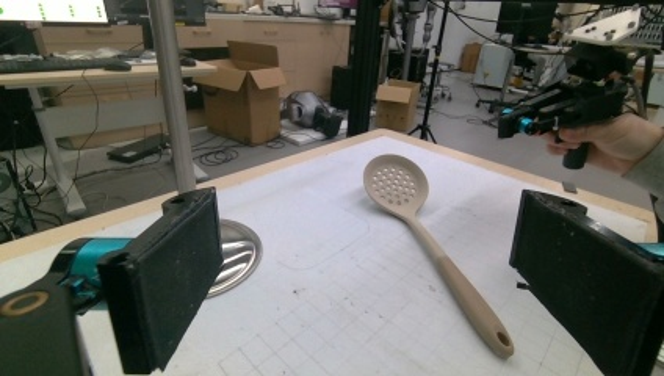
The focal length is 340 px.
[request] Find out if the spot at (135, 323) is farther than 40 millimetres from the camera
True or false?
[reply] True.
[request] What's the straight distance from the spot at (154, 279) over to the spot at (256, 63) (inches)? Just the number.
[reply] 105.5
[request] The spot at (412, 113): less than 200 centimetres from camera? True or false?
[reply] False.
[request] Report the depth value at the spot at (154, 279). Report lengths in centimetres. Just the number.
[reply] 6.2
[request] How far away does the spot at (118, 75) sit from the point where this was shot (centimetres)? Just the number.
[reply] 139.1
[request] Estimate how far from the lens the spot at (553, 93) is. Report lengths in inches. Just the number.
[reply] 15.1
